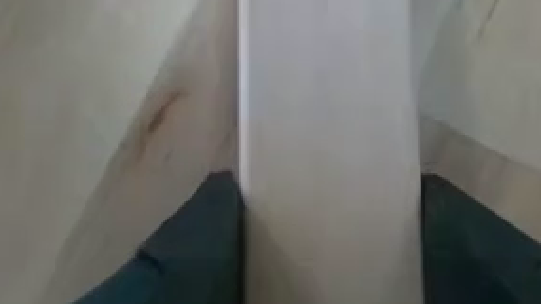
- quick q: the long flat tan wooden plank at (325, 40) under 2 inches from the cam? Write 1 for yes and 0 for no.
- 0
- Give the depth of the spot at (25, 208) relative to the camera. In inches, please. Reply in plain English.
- Along the camera's viewing axis, the spot at (25, 208) is 4.1 inches out.
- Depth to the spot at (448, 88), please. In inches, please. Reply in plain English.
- The depth of the spot at (448, 88) is 4.4 inches.
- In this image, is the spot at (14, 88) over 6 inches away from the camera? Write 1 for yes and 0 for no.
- 0
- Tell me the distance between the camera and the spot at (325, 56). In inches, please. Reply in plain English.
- The camera depth at the spot at (325, 56) is 3.7 inches.
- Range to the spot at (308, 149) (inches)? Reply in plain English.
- The spot at (308, 149) lies at roughly 3.7 inches from the camera.
